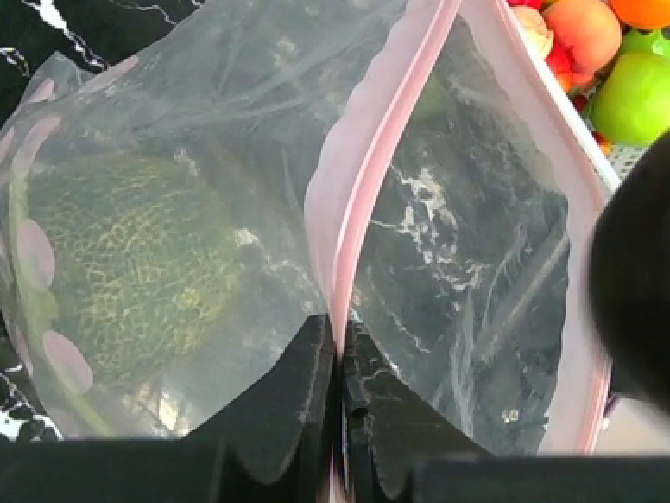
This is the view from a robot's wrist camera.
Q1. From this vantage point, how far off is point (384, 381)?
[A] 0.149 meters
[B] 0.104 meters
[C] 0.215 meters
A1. [B] 0.104 meters

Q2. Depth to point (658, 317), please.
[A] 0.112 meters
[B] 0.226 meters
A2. [A] 0.112 meters

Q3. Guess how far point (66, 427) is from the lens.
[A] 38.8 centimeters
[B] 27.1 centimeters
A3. [A] 38.8 centimeters

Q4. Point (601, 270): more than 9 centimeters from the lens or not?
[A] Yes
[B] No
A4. [A] Yes

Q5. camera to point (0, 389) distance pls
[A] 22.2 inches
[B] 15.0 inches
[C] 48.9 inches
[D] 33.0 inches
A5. [B] 15.0 inches

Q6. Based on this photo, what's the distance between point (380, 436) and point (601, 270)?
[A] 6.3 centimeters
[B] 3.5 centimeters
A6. [A] 6.3 centimeters

